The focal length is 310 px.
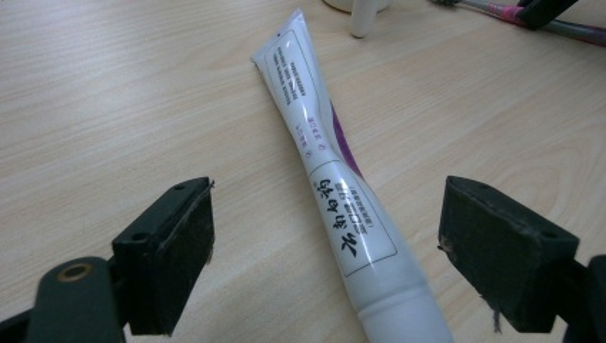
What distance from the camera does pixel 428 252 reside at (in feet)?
0.482

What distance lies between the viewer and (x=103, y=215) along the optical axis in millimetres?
139

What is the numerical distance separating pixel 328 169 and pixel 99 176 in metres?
0.111

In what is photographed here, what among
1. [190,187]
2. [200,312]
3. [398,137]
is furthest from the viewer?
[398,137]

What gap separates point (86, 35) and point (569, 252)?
0.277 metres

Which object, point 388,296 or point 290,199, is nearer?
point 388,296

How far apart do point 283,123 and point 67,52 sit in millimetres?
151

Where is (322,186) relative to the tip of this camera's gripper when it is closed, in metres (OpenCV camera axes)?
(-0.001, -0.001, 0.022)

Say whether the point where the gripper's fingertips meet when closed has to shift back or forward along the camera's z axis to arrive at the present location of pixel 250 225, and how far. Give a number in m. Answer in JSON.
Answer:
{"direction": "forward", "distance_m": 0.031}

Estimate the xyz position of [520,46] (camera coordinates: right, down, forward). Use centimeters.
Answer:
(19.8, -11.4, 28.0)

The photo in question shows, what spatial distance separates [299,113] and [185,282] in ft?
0.345

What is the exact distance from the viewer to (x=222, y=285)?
5.02 inches

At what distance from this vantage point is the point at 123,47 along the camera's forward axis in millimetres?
210

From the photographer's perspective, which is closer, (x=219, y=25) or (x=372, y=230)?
(x=372, y=230)

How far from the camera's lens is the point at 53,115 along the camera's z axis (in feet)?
0.553

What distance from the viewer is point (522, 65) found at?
0.258m

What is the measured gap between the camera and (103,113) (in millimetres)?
173

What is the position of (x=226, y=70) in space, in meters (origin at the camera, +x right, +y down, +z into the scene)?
(-0.052, -0.068, 0.209)

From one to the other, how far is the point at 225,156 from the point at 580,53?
1.105ft

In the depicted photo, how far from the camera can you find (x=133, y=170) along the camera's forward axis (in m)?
0.154

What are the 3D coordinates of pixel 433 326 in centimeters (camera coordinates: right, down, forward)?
(4.4, 5.2, 10.4)

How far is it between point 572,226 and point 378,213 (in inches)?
4.79

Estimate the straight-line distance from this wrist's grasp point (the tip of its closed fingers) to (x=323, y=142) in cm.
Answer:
3.9

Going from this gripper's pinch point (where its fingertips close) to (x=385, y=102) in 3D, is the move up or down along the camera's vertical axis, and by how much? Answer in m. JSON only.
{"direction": "up", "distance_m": 0.054}

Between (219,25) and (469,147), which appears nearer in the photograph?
(469,147)

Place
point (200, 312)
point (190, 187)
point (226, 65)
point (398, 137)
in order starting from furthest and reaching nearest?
point (226, 65), point (398, 137), point (200, 312), point (190, 187)

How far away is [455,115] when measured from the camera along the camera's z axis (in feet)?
0.684
